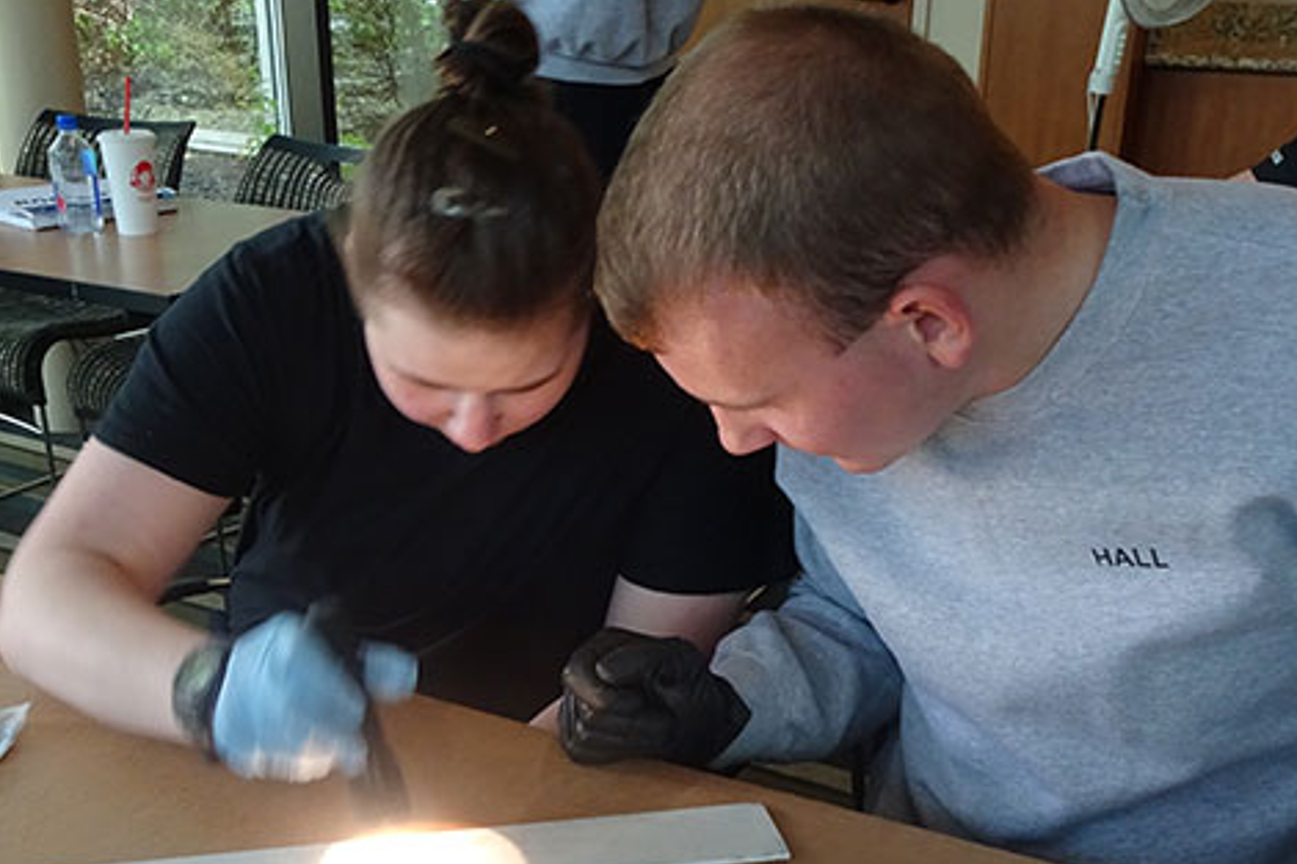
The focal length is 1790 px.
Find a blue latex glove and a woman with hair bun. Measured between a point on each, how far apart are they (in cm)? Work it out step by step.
Blue latex glove: at (299, 702), depth ≈ 90.0 cm
Woman with hair bun: at (395, 456), depth ≈ 112.7 cm
Gap in the image plane ≈ 11.9 cm
Depth gap = 112.7 - 90.0 = 22.7 cm
Straight-line distance = sqrt(gap in the image plane^2 + depth gap^2) = sqrt(11.9^2 + 22.7^2) = 25.6 cm
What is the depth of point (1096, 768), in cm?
95.4
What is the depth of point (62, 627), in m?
0.988
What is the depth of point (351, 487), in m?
1.140
